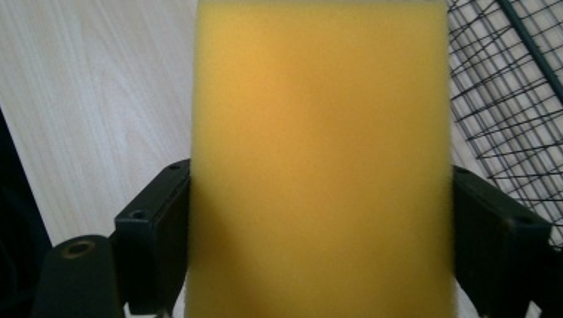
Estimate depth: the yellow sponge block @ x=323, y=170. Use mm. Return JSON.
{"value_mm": 78}
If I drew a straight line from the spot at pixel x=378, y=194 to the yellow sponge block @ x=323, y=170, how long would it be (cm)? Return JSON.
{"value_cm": 1.5}
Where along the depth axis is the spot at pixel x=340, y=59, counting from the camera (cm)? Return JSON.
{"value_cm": 7.9}
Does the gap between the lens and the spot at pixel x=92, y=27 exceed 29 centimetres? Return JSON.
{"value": false}
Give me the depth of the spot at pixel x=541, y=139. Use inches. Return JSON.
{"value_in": 7.8}
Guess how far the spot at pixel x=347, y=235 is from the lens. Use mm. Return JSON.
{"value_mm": 78}
